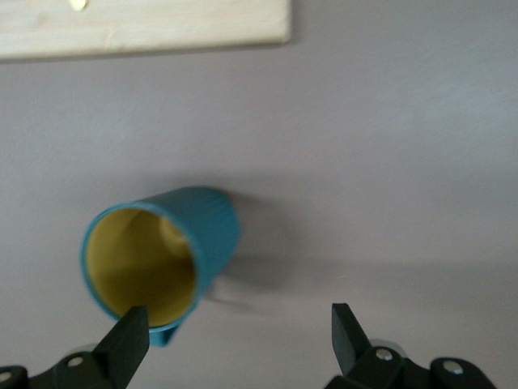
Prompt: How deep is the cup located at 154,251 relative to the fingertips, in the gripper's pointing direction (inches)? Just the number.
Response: 4.1

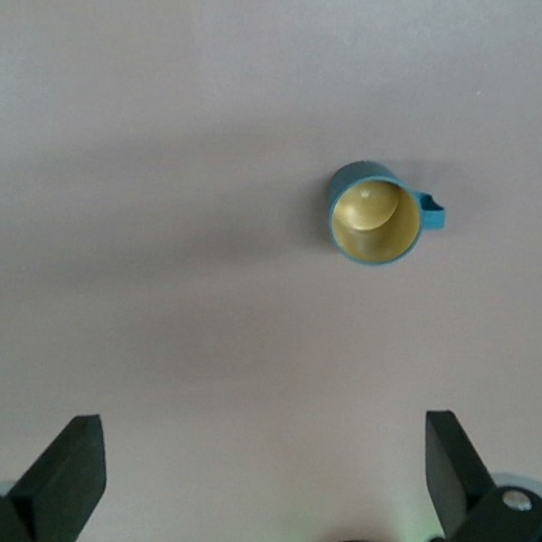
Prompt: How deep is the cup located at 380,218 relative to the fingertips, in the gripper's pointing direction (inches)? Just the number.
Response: 15.9

